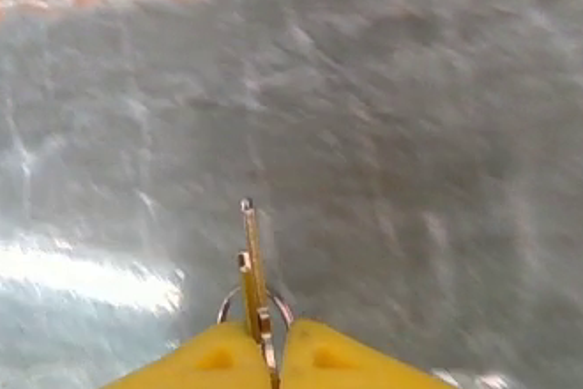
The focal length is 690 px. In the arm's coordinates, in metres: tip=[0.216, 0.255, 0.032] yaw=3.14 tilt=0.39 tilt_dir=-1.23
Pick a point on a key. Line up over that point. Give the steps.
Key: pixel (253, 274)
Going straight down, the gripper lands at: (299, 305)
Offset right in the picture ≈ -0.007 m
Offset up in the picture ≈ 0.006 m
Picture right, in the arm's axes = (cos(yaw), sin(yaw)) = (cos(3.14), sin(3.14)) = (-1.000, 0.002)
Picture up, in the arm's axes = (-sin(yaw), cos(yaw)) = (-0.002, -1.000)
Move = offset right × picture right + offset up × picture up = -0.007 × (-1.000, 0.002) + 0.006 × (-0.002, -1.000) = (0.007, -0.006) m
Goal = tip + move = (0.216, 0.255) + (0.007, -0.006) = (0.223, 0.249) m
Length of the move = √(0.007² + (-0.006)²) = 0.009 m
Lined up before the move (within 0.02 m)? 0.009 < 0.02, so yes
